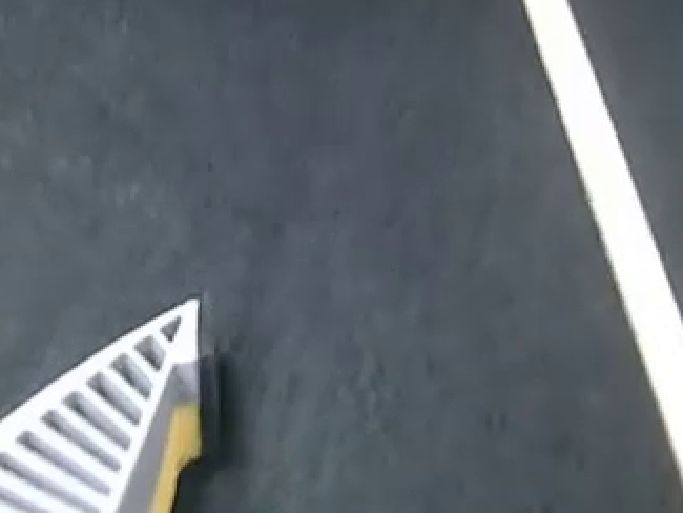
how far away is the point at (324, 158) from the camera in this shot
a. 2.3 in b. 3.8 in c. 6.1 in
c. 6.1 in
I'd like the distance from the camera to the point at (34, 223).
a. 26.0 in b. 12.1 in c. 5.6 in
c. 5.6 in
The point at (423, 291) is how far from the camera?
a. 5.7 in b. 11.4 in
a. 5.7 in
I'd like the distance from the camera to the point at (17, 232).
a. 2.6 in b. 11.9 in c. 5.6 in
c. 5.6 in
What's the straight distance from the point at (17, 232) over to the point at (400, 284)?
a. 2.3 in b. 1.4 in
a. 2.3 in
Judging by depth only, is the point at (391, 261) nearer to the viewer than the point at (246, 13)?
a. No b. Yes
b. Yes
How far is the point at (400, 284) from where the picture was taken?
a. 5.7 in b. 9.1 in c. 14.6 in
a. 5.7 in
